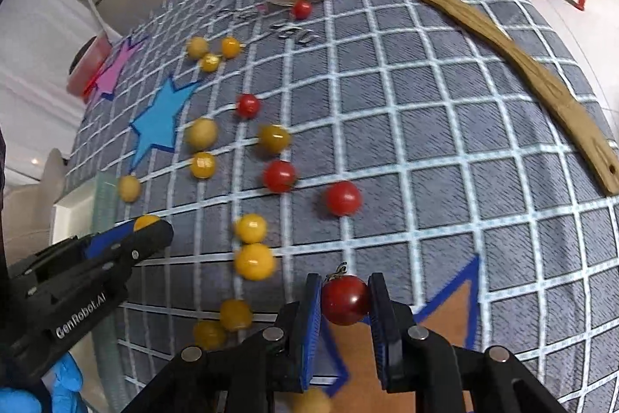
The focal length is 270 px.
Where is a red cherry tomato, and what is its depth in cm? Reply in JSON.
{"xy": [344, 300], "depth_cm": 10.4}
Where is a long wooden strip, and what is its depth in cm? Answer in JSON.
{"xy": [525, 68], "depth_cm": 14.9}
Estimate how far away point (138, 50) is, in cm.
31.9
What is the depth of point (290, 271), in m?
0.17
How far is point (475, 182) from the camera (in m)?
0.15
